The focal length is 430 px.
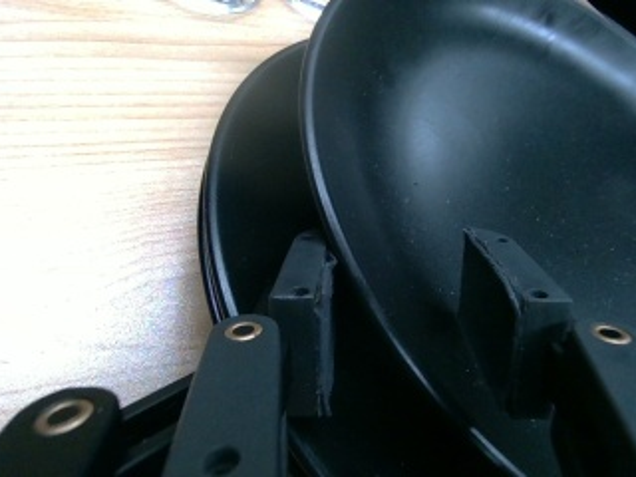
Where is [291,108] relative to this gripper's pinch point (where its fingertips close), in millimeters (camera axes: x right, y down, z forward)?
(-28, -45, 12)

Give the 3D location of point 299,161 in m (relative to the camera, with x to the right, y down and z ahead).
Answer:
(-0.005, -0.020, 0.114)

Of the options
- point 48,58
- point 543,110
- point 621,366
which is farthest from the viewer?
point 543,110

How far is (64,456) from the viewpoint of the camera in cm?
5.0

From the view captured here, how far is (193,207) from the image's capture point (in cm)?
14.4

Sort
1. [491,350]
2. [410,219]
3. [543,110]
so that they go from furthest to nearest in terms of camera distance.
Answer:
[543,110]
[410,219]
[491,350]

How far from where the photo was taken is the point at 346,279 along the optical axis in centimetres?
8.7

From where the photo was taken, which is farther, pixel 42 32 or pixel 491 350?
pixel 42 32

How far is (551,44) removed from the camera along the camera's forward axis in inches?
7.54

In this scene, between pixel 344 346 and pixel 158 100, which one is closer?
pixel 344 346

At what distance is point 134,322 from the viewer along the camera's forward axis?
11.7 centimetres

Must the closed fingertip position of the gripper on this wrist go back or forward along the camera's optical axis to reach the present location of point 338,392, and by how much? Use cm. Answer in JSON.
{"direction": "back", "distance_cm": 3.1}

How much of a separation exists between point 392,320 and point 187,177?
93 millimetres

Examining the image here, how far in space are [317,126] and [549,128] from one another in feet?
0.418

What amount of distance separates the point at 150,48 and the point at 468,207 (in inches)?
5.53

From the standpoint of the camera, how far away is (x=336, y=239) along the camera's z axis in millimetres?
89

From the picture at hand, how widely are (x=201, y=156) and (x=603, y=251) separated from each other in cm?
15.4

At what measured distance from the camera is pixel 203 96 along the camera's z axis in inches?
6.89

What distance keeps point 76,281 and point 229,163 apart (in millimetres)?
54

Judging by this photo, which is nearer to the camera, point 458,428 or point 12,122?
point 458,428

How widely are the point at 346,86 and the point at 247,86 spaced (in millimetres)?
32

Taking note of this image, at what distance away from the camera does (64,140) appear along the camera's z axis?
0.466 ft

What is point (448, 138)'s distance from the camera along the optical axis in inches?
6.18

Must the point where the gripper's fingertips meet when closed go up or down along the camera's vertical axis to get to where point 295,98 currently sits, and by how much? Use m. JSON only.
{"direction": "up", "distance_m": 0.049}

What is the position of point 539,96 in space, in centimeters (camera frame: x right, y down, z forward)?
(9.9, -6.3, 18.3)

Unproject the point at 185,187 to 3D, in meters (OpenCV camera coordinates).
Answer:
(-0.043, -0.017, 0.147)

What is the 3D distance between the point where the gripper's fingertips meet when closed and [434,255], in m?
0.015
